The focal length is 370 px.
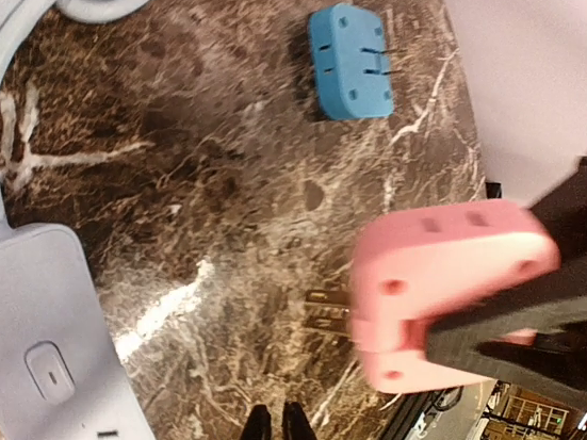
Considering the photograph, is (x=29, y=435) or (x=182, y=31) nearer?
(x=29, y=435)

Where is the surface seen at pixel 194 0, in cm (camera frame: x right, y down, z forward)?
(-3.9, -9.1, 12.8)

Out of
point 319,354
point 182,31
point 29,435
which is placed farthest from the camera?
point 319,354

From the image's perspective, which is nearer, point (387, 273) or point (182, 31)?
point (387, 273)

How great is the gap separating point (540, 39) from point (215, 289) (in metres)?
0.45

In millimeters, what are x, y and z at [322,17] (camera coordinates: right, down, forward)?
(16, -105, 170)

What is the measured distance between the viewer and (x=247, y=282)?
0.16 m

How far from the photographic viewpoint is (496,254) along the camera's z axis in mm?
80

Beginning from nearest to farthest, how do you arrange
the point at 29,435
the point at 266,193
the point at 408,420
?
the point at 29,435, the point at 266,193, the point at 408,420

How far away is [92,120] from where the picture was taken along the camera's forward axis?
0.352 ft

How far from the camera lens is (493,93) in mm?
420

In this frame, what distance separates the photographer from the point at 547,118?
15.38 inches

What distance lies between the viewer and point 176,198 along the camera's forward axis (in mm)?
135

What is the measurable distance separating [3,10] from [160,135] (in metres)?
0.07

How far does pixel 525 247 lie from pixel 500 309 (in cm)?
1.7

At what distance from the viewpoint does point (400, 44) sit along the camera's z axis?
0.25 metres

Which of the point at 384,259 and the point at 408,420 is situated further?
the point at 408,420

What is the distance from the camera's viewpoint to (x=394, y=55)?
0.24m

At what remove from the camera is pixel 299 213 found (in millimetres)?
184

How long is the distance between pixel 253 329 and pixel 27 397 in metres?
0.11

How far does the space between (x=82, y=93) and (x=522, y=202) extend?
22.79 inches

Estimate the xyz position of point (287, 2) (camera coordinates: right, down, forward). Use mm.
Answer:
(-2, -111, 165)

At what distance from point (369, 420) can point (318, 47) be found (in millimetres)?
280
